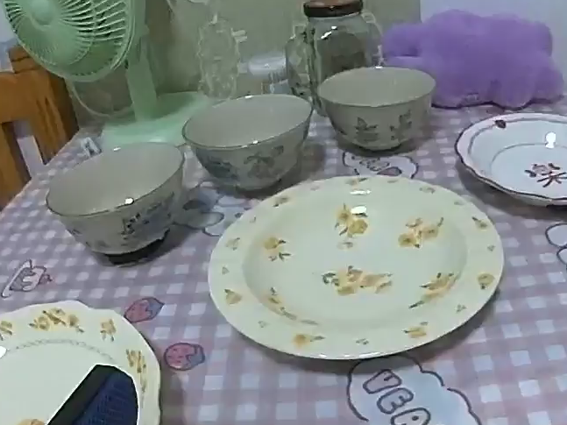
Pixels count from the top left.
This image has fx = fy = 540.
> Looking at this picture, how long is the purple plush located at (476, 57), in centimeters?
21.3 cm
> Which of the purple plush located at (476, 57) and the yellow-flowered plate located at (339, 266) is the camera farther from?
the purple plush
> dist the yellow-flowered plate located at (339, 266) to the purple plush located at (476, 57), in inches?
13.9 in
